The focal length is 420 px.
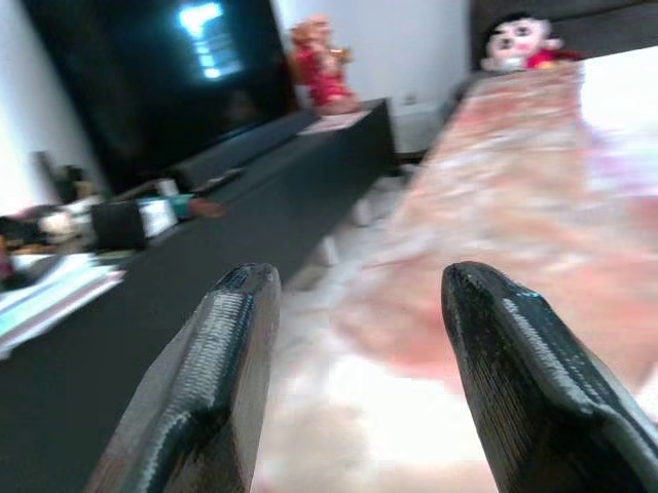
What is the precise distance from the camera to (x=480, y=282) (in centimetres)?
8.2

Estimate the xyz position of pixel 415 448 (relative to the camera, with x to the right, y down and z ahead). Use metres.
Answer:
(0.029, 0.070, 0.143)

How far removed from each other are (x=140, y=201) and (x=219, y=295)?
2.995 feet

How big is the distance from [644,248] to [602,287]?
0.141 feet

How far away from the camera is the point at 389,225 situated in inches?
12.10

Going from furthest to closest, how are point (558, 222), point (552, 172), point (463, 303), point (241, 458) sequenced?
1. point (552, 172)
2. point (558, 222)
3. point (463, 303)
4. point (241, 458)

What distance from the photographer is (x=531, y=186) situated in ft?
1.03

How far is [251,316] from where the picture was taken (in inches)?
2.71

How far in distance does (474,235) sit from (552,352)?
0.21 m

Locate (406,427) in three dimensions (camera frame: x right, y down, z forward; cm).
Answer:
(2.7, 6.6, 15.2)

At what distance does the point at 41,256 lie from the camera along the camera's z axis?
0.73m

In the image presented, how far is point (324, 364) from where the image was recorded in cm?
19.4

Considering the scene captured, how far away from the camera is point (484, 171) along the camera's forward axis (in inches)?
14.29

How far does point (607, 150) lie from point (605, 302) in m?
0.22

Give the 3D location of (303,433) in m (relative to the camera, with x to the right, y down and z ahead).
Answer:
(-0.011, 0.073, 0.160)

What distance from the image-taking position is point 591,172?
31.1cm

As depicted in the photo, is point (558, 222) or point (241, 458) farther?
point (558, 222)

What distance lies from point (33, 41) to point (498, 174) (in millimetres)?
942

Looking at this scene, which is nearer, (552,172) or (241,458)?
(241,458)

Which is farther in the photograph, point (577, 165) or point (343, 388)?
point (577, 165)

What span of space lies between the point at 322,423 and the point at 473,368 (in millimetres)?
97

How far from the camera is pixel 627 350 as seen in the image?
157 millimetres

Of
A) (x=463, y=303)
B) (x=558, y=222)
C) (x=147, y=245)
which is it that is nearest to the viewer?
(x=463, y=303)
